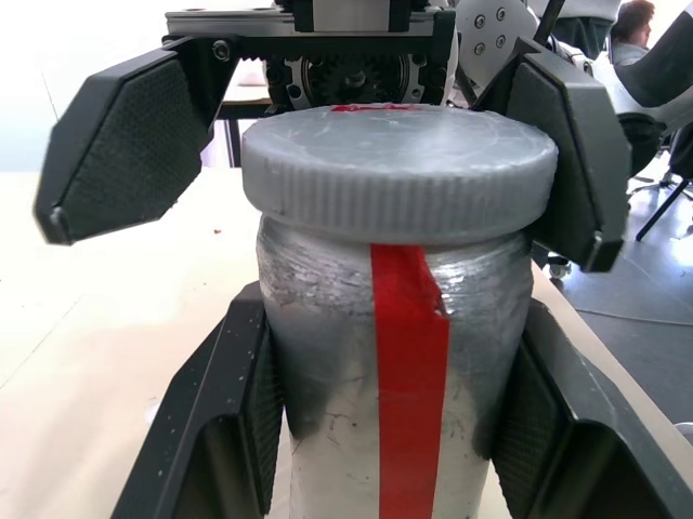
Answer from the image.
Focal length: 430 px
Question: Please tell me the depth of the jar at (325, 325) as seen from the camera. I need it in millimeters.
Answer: 62 millimeters.

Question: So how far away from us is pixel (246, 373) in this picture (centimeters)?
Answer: 6.2 centimeters.

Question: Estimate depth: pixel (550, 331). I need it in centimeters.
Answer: 6.9 centimeters.

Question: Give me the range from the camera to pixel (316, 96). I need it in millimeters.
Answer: 130 millimeters.

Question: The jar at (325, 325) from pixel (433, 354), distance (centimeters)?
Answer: 1.6 centimeters.

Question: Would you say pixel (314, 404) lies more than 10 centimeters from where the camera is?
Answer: No.

